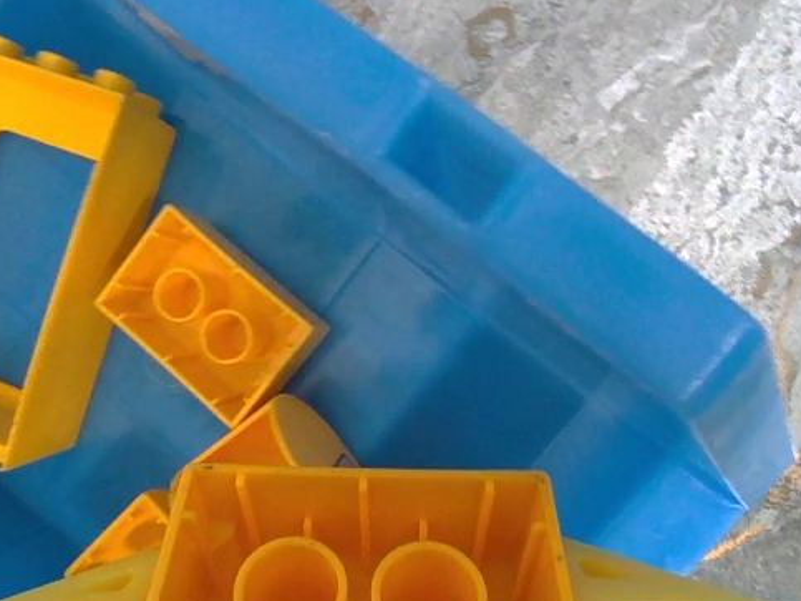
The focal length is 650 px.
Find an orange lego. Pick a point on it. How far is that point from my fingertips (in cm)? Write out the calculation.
Where the fingertips would meet: pixel (354, 578), depth ≈ 9.3 cm
Orange lego: pixel (199, 306), depth ≈ 15.6 cm
Forward = object depth − fingertip depth = 15.6 − 9.3 = 6.3 cm
Right of the fingertips ≈ -3.7 cm
Down from the fingertips ≈ -4.2 cm
Total distance = √(forward² + right² + down²) = √(6.3² + (-3.7)² + (-4.2)²) = 8.4 cm
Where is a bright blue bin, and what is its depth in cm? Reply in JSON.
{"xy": [513, 331], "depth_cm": 16.3}
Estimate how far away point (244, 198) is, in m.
0.177
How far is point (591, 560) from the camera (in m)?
0.083
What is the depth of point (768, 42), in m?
0.155
